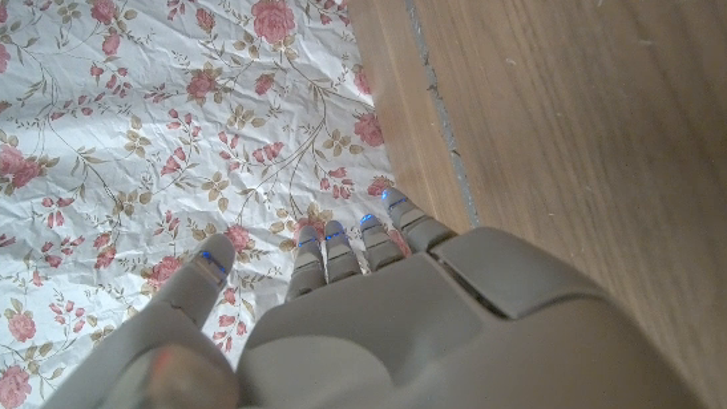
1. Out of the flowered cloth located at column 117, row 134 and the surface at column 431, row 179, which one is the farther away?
The flowered cloth located at column 117, row 134, I'd say.
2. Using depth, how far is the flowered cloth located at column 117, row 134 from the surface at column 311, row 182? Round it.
roughly 14 inches
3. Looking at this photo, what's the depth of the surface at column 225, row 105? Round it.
Around 20 inches.
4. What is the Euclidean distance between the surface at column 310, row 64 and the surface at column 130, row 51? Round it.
roughly 14 inches
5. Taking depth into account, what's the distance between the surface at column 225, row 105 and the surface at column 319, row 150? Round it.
They're about 8 inches apart.
